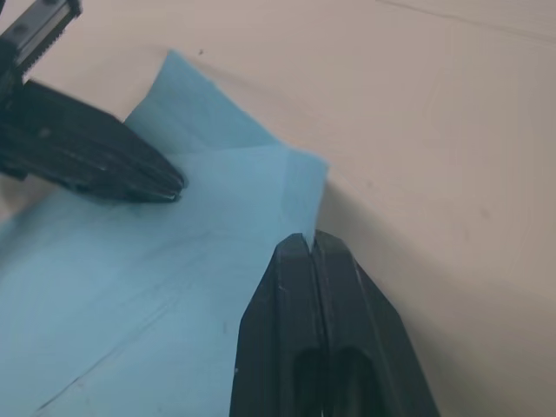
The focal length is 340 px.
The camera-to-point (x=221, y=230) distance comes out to 11.8 cm.
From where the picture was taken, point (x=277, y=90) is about 14.1 cm away.
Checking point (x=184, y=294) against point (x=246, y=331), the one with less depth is point (x=246, y=331).
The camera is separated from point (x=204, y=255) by 11.5 cm.
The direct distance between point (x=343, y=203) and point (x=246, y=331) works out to 5.9 cm.
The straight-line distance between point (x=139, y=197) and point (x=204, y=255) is 3.6 cm.
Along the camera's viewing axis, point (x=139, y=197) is 12.7 cm out.
